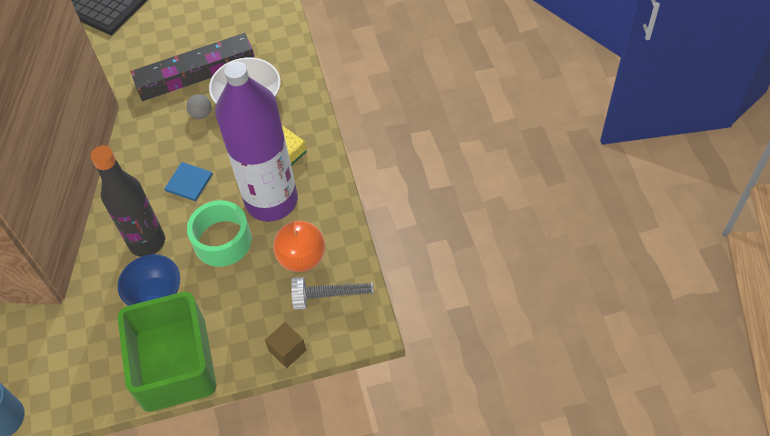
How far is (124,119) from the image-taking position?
5.182 feet

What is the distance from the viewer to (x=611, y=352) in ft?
6.563

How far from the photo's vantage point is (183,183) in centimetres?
149.0

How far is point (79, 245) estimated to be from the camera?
4.726 ft

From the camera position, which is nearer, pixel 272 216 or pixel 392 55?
pixel 272 216

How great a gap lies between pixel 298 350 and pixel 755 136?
151.7cm

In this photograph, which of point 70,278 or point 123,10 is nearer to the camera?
point 70,278

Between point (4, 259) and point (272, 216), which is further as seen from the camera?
point (272, 216)

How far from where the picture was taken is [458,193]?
7.380 feet

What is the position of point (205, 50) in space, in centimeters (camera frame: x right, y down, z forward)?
(-32.0, -29.9, 161.0)

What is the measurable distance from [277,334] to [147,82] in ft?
1.826

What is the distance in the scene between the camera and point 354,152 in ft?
7.662

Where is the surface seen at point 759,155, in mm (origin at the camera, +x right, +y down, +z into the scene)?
(943, -157, 2268)

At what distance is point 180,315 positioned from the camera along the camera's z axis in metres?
1.341

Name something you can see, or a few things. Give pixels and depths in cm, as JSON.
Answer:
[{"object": "bin", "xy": [165, 351], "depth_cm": 133.0}, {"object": "tile", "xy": [188, 181], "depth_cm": 149.2}]

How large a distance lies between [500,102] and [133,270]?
129.3 cm

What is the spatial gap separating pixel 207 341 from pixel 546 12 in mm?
1632

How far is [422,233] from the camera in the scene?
219.1 centimetres
